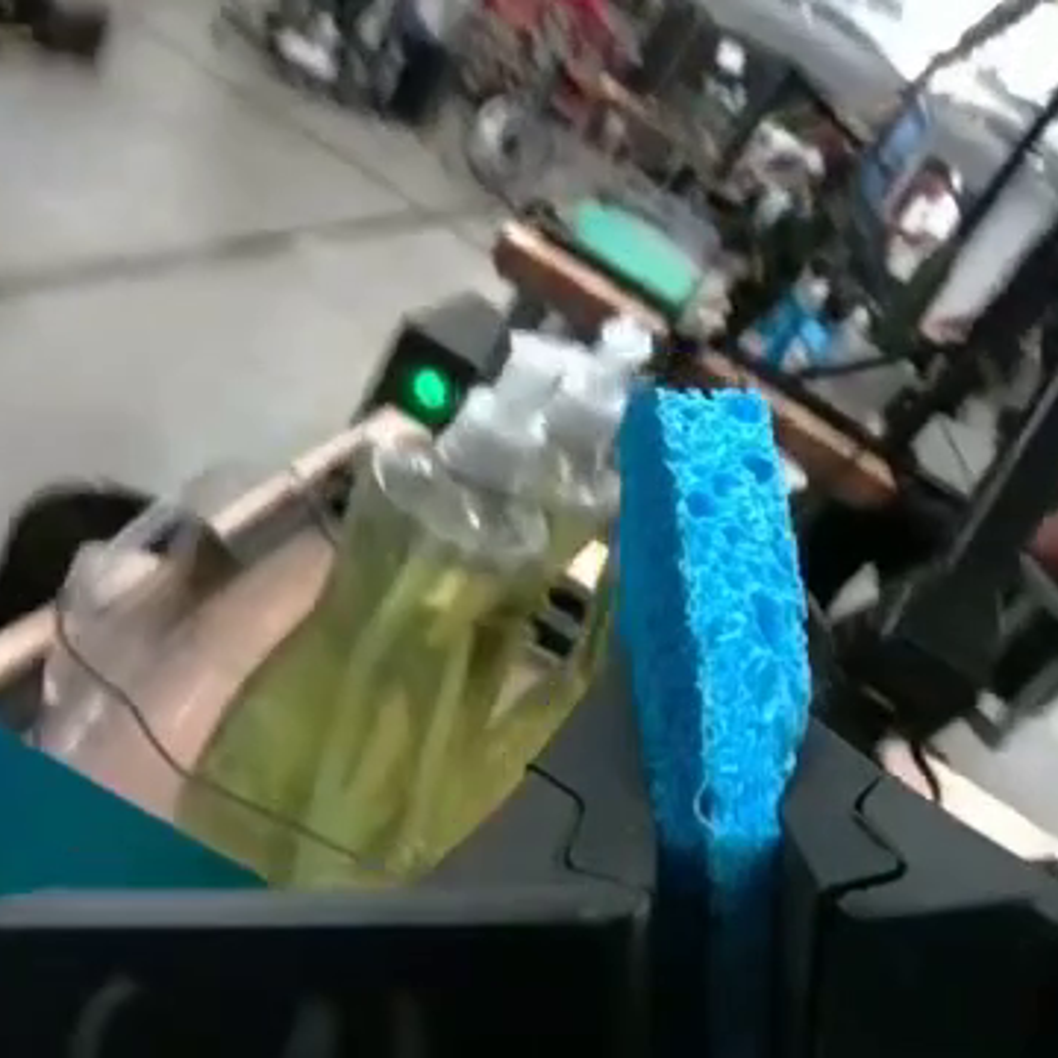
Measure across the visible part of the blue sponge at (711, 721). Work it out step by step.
Actual size ≈ 1.4 cm
Opposite edges: (641, 726), (805, 715)
Size in the image = √((805 - 641)² + (726 - 715)²) = 164 px
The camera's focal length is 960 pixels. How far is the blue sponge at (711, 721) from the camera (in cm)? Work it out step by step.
Distance from the camera = focal length × actual size / size in the image = 960 × 1.4 / 164 = 8.2 cm
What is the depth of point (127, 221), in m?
2.799
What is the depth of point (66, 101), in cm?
329.9
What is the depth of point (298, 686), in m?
0.322
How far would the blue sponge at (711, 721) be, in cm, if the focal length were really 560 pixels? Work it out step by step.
Distance from the camera = focal length × actual size / size in the image = 560 × 1.4 / 164 = 4.8 cm
